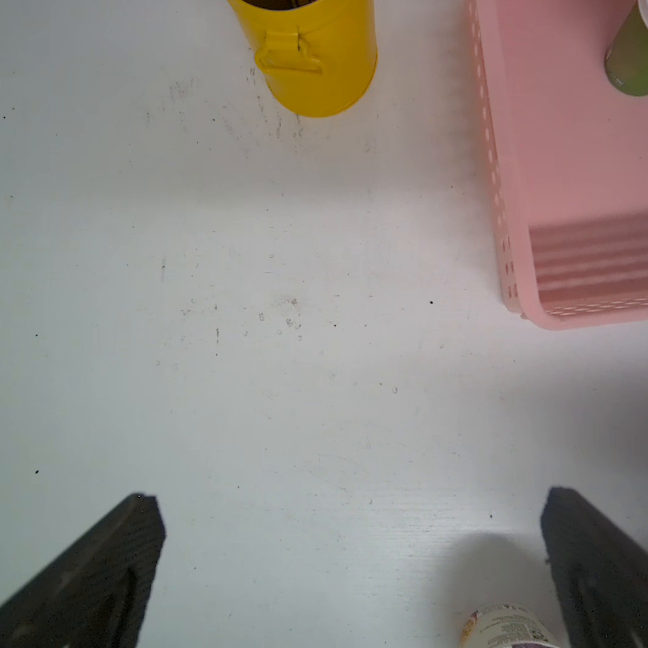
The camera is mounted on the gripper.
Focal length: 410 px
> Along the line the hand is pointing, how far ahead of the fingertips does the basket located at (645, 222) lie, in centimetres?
Around 21.6 cm
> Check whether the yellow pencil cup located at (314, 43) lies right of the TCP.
No
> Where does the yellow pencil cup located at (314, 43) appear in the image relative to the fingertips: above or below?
Above
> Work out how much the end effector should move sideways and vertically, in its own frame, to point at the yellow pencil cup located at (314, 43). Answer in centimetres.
2.2 cm to the left, 9.5 cm up
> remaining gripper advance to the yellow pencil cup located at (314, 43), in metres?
Around 0.200 m
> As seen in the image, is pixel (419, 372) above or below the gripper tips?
Above
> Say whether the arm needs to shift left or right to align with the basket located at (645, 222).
Right
